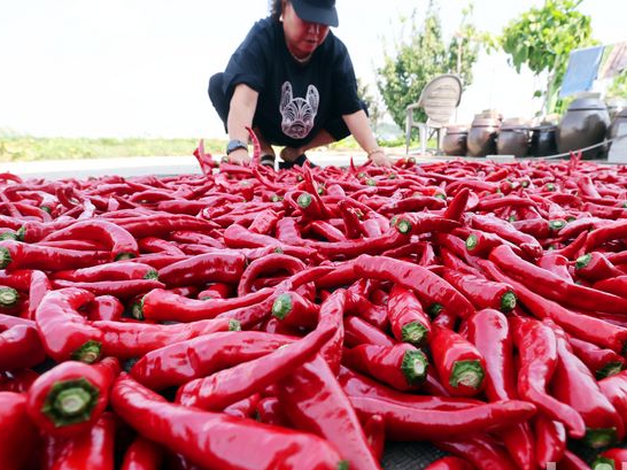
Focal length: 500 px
Measure the spot at (52, 397) to the black t-shirt at pixel (293, 84), straight line. (in cm)
Answer: It comes to 174.3 cm.
Is the gap between the camera and the black t-shirt at pixel (293, 84) smaller than 100 cm?
Answer: No
What is the distance between the camera and the metal chair at pixel (434, 108), in cm?
Answer: It's 430.4 cm away.
Answer this for the image: the spot at (52, 397) closer to the camera than the spot at (373, 363)?
Answer: Yes
